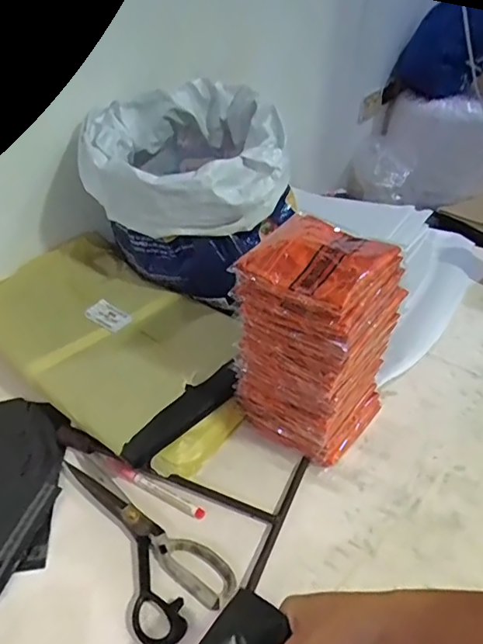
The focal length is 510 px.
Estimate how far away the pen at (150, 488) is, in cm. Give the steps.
Edge pixels: (104, 461), (205, 515)
Physical span across the line of sight ≈ 13.1 cm
Span in pixels = √((205 − 104)² + (515 − 461)²) = 115 px
Distance = focal length × physical span ÷ span in pixels = 510 × 13.1 ÷ 115 = 58.1 cm
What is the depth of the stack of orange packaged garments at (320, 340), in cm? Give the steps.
Edge pixels: (320, 220), (320, 465)
Physical span across the line of sight ≈ 28.1 cm
Span in pixels = 465 − 220 = 245 px
Distance = focal length × physical span ÷ span in pixels = 510 × 28.1 ÷ 245 = 58.5 cm
